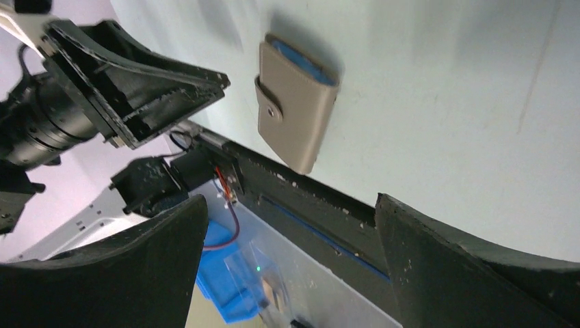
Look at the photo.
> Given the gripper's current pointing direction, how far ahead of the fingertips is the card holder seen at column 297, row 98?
10.2cm
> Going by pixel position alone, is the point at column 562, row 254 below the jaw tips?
yes
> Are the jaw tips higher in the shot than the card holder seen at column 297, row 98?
no
